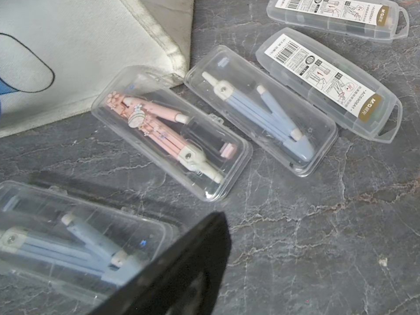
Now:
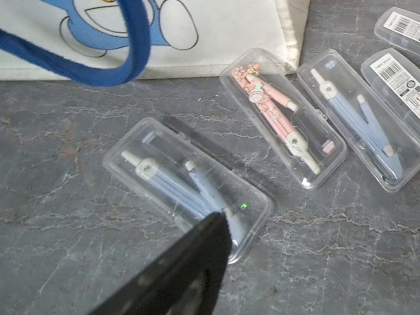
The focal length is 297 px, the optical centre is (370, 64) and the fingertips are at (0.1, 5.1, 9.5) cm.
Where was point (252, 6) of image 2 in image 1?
[102, 19]
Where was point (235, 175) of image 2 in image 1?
[125, 213]
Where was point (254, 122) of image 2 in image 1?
[141, 148]
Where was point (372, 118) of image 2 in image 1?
[275, 106]
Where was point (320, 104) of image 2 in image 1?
[214, 108]
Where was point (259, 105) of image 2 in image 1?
[142, 128]
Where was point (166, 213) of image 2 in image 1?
[42, 282]
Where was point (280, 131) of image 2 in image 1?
[170, 149]
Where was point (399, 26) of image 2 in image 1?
[292, 2]
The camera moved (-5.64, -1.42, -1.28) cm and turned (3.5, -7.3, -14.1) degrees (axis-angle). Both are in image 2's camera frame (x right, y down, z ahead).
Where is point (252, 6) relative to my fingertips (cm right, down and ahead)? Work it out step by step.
Match in image 1: (102, 19)
Lens distortion: small
Corrected for the turn = (102, 19) rotated by (-3.5, 7.3, 14.1) degrees = (181, -12)
Disparity in x = 181 - 252 = -71 px
Pixels from centre = 181 - 370 = -189 px
Depth = (focal length * move right - pixels from centre * move ahead) / disparity = (297 * (-5.64) - (-189) * (-1.28)) / (-71) = (-1675.08 - 241.92) / (-71) = -1917 / (-71) = 27.0 cm
Right of the camera ≈ -10.8 cm
Down from the camera ≈ -4.9 cm
From the fingertips = (right, down, depth) - fingertips = (-10.8, -4.9, 27.0) - (0.1, 5.1, 9.5) = (-10.9, -10.0, 17.5) cm
Would the fingertips close on that exact spot? no
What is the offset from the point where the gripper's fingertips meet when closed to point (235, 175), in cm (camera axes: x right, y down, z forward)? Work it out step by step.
Match in image 1: (125, 213)
Lens distortion: small
Corrected for the turn = (125, 213) rotated by (-3.5, 7.3, 14.1) degrees = (150, 164)
Disparity in x = 150 - 235 = -85 px
Pixels from centre = 150 - 370 = -220 px
Depth = (focal length * move right - pixels from centre * move ahead) / disparity = (297 * (-5.64) - (-220) * (-1.28)) / (-85) = (-1675.08 - 281.6) / (-85) = -1956.68 / (-85) = 23.0 cm
Right of the camera ≈ -10.6 cm
Down from the camera ≈ 8.1 cm
From the fingertips = (right, down, depth) - fingertips = (-10.6, 8.1, 23.0) - (0.1, 5.1, 9.5) = (-10.7, 3.0, 13.5) cm
Would the fingertips close on that exact spot? no
